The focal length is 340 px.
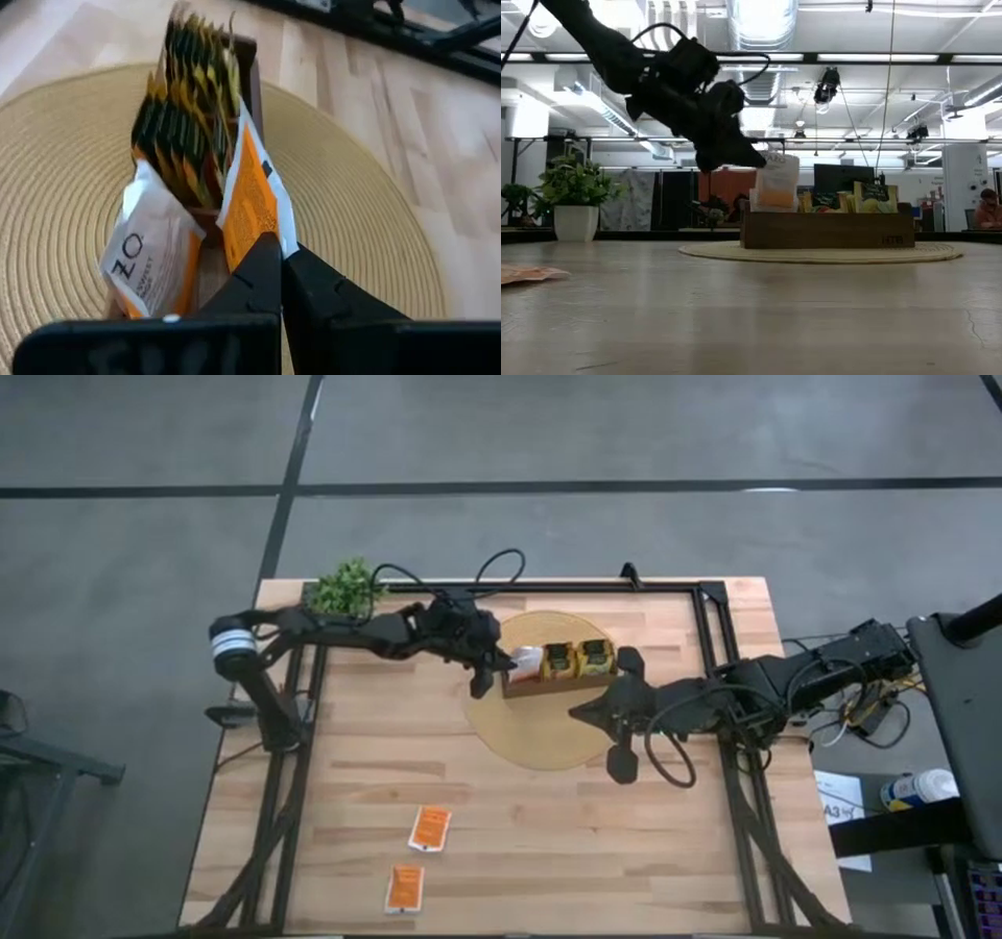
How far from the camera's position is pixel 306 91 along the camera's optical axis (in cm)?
36.8

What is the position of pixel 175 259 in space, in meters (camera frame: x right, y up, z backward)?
(-0.034, -0.033, -0.155)

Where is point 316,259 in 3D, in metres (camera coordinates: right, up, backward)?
(0.017, -0.018, -0.085)

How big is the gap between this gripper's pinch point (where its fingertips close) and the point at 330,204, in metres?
0.179

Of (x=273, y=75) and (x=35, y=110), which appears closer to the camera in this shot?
(x=35, y=110)

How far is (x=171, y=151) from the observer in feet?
0.576

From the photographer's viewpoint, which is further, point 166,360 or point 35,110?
point 35,110

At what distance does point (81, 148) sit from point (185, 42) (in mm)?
107

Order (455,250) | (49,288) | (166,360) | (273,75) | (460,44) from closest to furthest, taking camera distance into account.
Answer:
(166,360), (49,288), (455,250), (273,75), (460,44)

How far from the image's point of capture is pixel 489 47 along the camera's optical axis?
568 millimetres

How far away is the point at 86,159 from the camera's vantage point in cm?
24.2

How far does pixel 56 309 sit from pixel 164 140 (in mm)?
109

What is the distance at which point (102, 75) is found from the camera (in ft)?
0.964

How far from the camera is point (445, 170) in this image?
0.352m

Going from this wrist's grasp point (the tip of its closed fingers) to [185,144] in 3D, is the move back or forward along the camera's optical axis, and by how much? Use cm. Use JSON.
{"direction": "forward", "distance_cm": 7.3}

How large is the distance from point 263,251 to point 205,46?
0.176 metres

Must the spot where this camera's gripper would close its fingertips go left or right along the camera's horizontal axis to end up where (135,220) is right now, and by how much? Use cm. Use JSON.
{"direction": "left", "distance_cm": 5.6}

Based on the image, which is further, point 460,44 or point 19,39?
point 460,44

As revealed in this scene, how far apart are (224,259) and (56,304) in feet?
0.320

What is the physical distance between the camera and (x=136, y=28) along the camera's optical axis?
35.0cm

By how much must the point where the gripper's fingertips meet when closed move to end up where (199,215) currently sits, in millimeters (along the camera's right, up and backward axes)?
(-37, 5, -72)

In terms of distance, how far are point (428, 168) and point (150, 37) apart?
31.7 centimetres

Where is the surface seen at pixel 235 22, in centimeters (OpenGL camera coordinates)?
(-1.8, 20.1, -41.1)

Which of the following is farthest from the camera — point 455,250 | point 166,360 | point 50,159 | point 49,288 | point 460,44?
point 460,44

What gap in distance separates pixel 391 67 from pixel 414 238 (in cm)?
27.1

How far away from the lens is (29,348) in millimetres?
36

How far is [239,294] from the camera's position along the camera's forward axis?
6.7 centimetres
